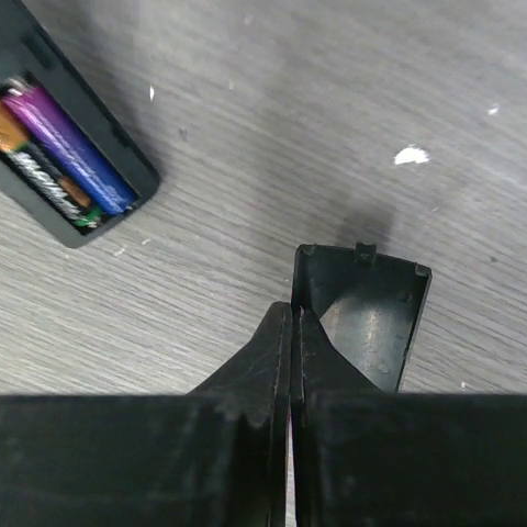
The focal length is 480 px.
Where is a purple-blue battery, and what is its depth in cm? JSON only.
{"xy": [52, 126], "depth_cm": 12.8}
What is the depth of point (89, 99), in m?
0.134
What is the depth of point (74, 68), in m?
0.133
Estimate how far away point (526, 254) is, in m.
0.162
